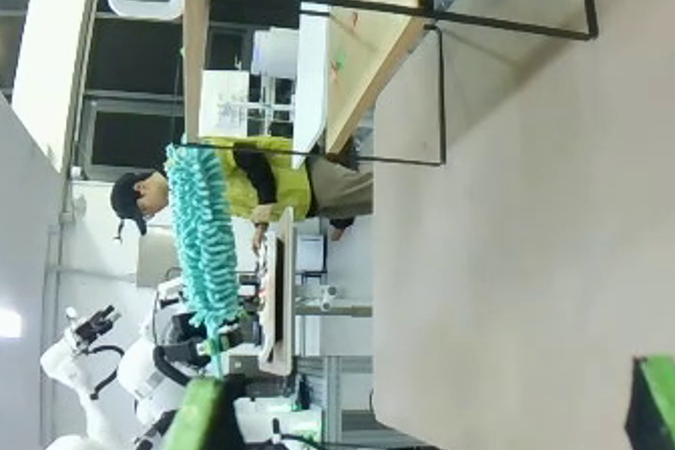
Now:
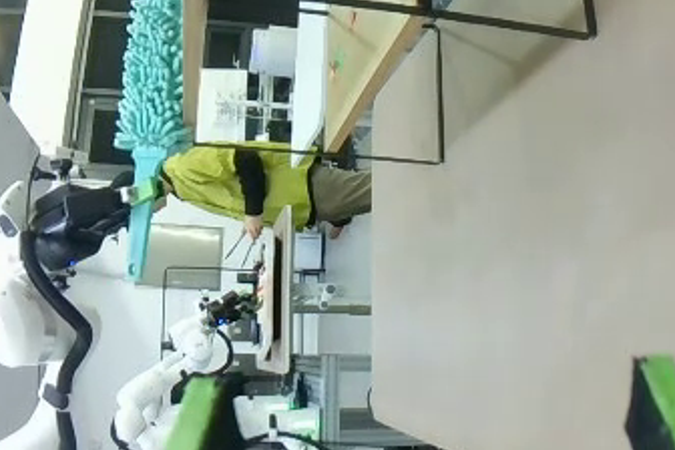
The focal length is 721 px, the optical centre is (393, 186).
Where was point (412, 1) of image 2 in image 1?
[414, 2]
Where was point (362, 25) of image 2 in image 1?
[363, 26]
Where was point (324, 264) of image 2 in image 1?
[326, 265]
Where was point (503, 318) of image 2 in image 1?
[504, 319]
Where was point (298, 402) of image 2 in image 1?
[300, 404]
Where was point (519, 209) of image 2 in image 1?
[520, 210]
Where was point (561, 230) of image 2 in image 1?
[562, 230]
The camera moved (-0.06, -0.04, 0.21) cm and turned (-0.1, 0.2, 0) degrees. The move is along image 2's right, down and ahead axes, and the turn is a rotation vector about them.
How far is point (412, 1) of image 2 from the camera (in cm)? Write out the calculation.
Same point in image 1: (414, 2)
Lens distortion: small
With the camera's turn undone = (414, 2) rotated by (0.1, -0.2, 0) degrees = (411, 1)
Parallax in x = 411 - 412 = -1 px, too small to triangulate
Depth by eye ≈ 56.1 cm
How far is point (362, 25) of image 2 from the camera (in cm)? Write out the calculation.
Same point in image 1: (363, 26)
Lens distortion: small
With the camera's turn undone = (363, 26) rotated by (0.1, -0.2, 0) degrees = (360, 25)
Parallax in x = 360 - 362 = -2 px, too small to triangulate
Depth by eye ≈ 73.5 cm
